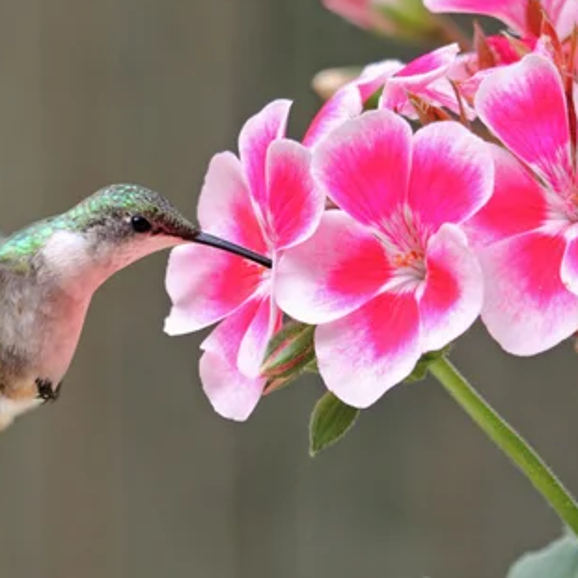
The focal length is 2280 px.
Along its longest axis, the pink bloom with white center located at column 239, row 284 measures 5.0 centimeters.
